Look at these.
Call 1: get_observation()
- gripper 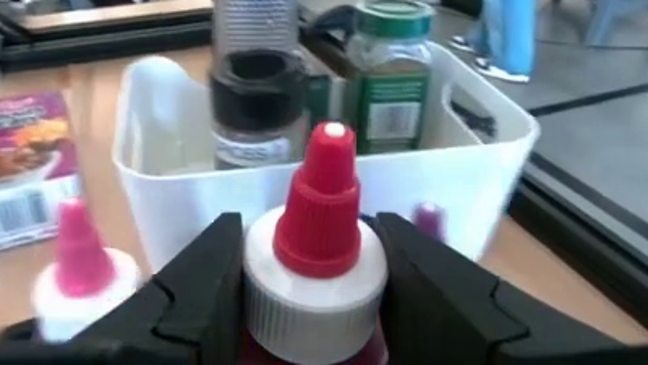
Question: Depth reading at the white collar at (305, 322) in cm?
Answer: 8.7 centimeters

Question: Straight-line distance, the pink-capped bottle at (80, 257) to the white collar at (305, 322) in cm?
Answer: 6.9 centimeters

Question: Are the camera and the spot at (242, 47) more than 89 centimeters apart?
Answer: no

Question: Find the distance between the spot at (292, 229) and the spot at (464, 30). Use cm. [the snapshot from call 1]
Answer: 334.5 centimeters

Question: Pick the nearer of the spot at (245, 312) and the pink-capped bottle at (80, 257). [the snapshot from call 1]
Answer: the spot at (245, 312)

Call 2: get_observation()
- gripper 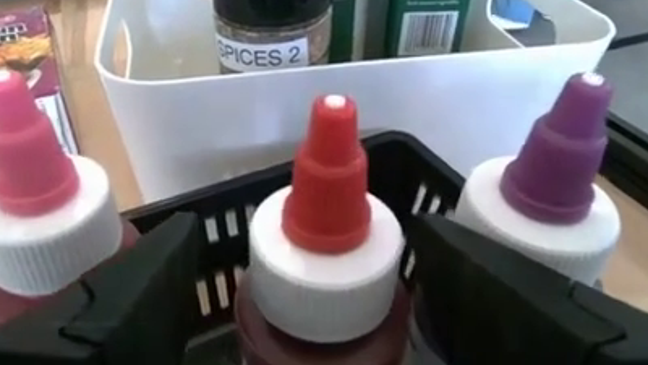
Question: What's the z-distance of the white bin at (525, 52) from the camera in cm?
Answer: 19.0 centimeters

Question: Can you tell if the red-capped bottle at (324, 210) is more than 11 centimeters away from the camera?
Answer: no

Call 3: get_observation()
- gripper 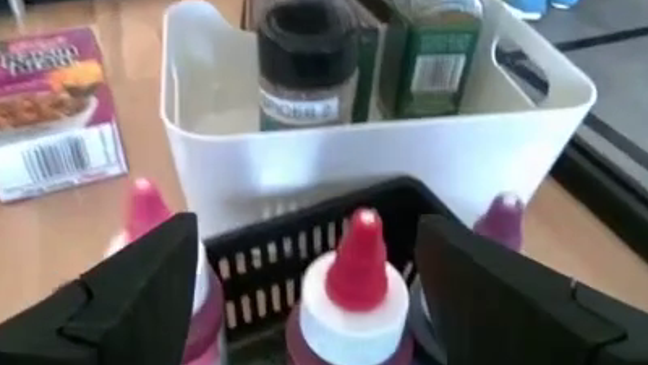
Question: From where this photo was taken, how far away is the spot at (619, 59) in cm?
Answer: 222.8 centimeters

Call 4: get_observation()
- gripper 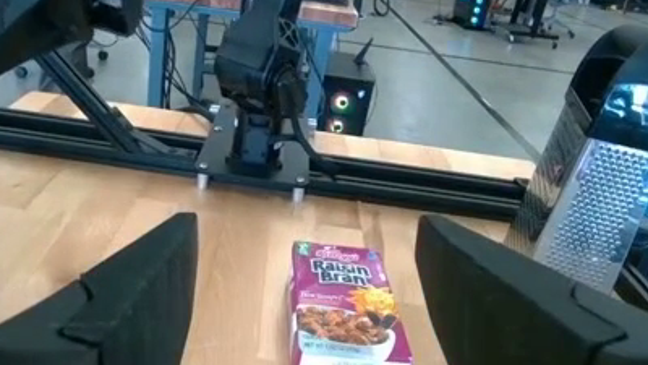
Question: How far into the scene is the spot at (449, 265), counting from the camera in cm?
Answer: 9.5 centimeters

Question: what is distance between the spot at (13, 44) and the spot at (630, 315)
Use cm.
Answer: 26.4 centimeters

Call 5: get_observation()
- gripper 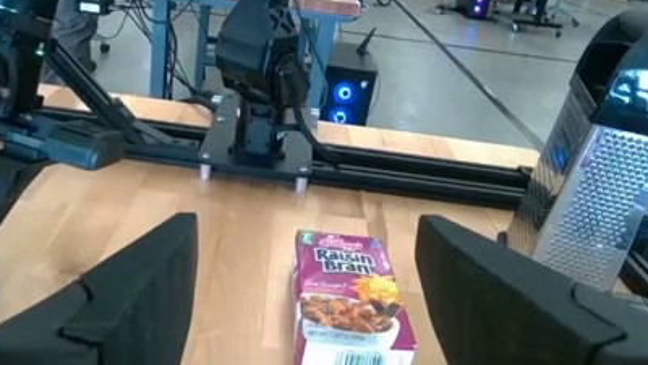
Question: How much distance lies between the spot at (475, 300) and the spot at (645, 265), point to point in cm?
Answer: 53.2 centimeters

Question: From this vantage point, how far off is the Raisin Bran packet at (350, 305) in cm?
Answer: 37.4 centimeters

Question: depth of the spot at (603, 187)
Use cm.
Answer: 40.3 centimeters

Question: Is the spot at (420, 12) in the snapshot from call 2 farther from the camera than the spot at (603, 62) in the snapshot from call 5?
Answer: no

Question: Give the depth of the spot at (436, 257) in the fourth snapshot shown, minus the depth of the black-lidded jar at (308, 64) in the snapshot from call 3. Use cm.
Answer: -11.2 centimeters

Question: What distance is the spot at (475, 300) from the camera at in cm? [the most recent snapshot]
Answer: 8.8 centimeters

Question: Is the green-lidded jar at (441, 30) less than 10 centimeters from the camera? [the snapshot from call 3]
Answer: no

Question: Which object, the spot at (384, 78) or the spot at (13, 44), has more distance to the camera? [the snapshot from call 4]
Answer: the spot at (384, 78)

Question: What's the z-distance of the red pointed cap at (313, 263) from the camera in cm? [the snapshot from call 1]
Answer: 8.8 centimeters

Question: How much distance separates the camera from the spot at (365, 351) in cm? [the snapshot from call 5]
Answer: 34.6 centimeters

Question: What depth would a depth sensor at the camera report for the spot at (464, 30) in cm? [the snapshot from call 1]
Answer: 319.5 centimeters

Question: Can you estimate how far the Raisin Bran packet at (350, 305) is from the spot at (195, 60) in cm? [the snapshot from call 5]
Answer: 278.5 centimeters

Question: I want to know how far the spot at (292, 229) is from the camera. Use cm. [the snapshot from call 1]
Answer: 8.8 centimeters

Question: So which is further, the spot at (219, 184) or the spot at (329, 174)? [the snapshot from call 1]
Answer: the spot at (219, 184)

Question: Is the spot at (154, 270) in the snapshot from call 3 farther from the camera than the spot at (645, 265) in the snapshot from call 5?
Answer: no

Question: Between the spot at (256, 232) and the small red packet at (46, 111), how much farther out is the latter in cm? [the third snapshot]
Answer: 7.1 centimeters

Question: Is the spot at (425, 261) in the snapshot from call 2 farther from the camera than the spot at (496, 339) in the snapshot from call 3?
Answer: yes

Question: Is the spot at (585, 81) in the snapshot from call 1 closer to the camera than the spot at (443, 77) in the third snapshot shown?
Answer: no

